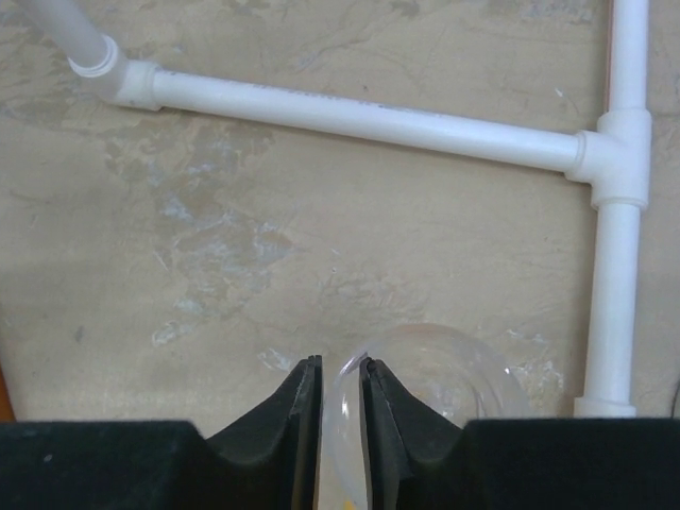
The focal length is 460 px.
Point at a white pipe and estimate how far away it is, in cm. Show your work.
Position in the image: (468, 137)
Opposite edges: (153, 86), (576, 155)
Size in pixels = sqrt((576 - 153)^2 + (155 - 86)^2) = 429 px
True size ≈ 29.6 cm
Distance = focal length * true size / size in pixels = 460 * 29.6 / 429 = 31.7 cm
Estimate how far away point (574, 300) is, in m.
0.314
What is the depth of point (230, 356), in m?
0.312
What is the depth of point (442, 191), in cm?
33.1
